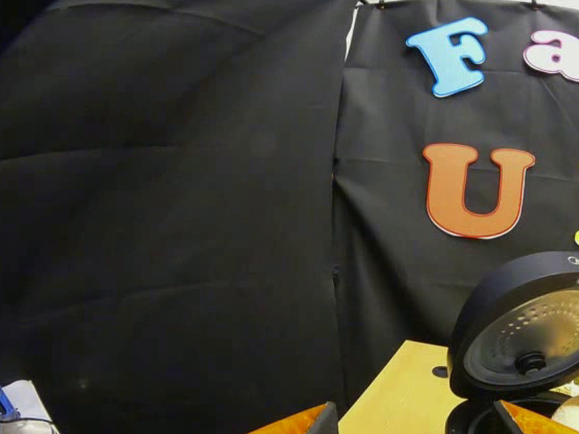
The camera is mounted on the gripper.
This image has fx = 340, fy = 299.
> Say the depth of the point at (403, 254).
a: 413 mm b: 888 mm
b
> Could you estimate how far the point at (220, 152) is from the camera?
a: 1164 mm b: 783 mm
b
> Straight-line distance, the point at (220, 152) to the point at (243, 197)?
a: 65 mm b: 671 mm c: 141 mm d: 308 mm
c
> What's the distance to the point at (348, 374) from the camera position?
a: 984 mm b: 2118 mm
a
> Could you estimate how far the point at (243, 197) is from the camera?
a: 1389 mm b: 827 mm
b
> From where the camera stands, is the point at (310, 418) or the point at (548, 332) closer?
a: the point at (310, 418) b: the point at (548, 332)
a
